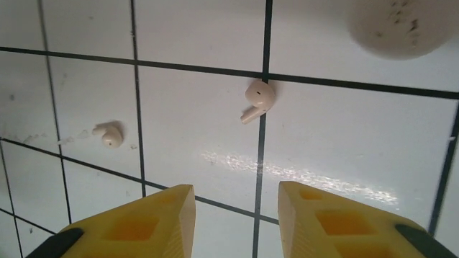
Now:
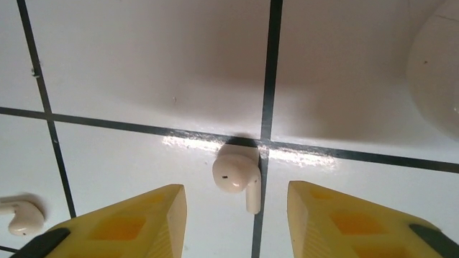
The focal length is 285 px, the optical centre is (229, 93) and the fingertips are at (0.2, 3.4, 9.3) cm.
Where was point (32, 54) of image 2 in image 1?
[133, 21]
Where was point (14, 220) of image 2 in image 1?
[105, 134]
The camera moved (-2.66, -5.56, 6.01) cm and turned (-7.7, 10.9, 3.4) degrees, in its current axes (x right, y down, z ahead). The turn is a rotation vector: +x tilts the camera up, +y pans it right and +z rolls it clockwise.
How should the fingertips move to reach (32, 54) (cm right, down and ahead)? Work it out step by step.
Match in image 1: (133, 21)
Lens distortion: small
Without the rotation = (133, 21) rotated by (7.7, -10.9, -3.4) degrees = (55, -22)
Shift in y = -22 - 54 = -76 px
Pixels from centre = -22 - 93 = -115 px
Depth = (focal length * move down - pixels from centre * move ahead) / shift = (285 * (-5.56) - (-115) * 6.01) / (-76) = (-1584.6 - (-691.15)) / (-76) = -893.45 / (-76) = 11.8 cm
Right of the camera = (x - centre x) * depth / focal length = (32 - 229) * 11.8 / 285 = -8.2 cm
Down from the camera = (y - centre y) * depth / focal length = (54 - 93) * 11.8 / 285 = -1.6 cm
From the fingertips = (right, down, depth) - fingertips = (-8.2, -1.6, 11.8) - (0.2, 3.4, 9.3) = (-8.4, -5.0, 2.5) cm
Between the fingers? no
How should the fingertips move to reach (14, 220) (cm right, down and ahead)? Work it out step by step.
Match in image 1: (105, 134)
Lens distortion: small
Without the rotation = (105, 134) rotated by (7.7, -10.9, -3.4) degrees = (38, 107)
Shift in y = 107 - 220 = -113 px
Pixels from centre = 107 - 93 = 14 px
Depth = (focal length * move down - pixels from centre * move ahead) / shift = (285 * (-5.56) - 14 * 6.01) / (-113) = (-1584.6 - 84.14) / (-113) = -1668.74 / (-113) = 14.8 cm
Right of the camera = (x - centre x) * depth / focal length = (14 - 229) * 14.8 / 285 = -11.2 cm
Down from the camera = (y - centre y) * depth / focal length = (220 - 93) * 14.8 / 285 = 6.6 cm
From the fingertips = (right, down, depth) - fingertips = (-11.2, 6.6, 14.8) - (0.2, 3.4, 9.3) = (-11.4, 3.2, 5.5) cm
Between the fingers? no
